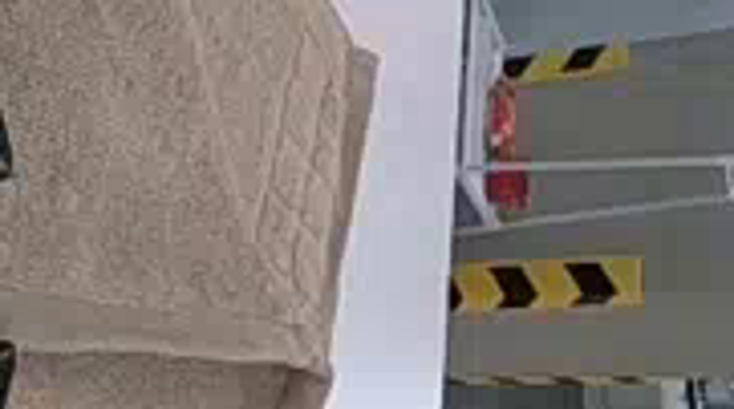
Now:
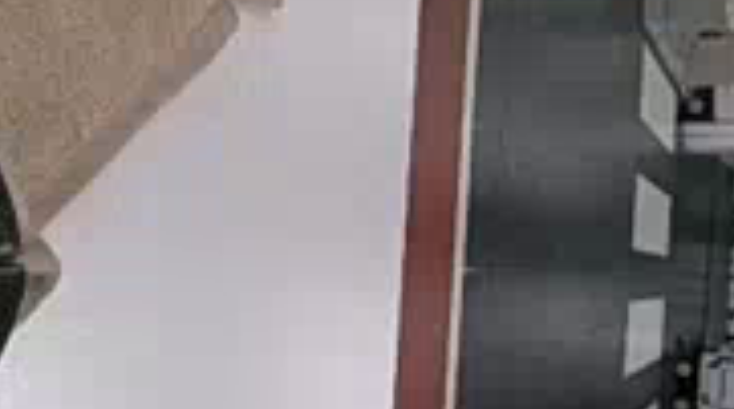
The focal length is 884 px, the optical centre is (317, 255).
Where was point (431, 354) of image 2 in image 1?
out of view
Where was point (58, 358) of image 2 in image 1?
out of view
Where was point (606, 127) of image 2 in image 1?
out of view
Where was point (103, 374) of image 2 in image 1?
out of view
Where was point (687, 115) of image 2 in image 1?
out of view
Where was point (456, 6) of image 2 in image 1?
hidden
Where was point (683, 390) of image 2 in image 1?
out of view
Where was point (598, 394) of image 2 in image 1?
out of view
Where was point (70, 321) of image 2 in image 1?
out of view
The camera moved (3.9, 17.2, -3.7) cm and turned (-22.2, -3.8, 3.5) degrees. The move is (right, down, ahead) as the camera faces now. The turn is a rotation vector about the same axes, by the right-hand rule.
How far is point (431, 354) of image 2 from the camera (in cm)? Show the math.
Match in image 1: out of view, so can't triangulate
Depth ≈ 295.4 cm
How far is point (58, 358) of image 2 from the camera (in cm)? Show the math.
Match in image 1: out of view, so can't triangulate
Depth ≈ 32.2 cm
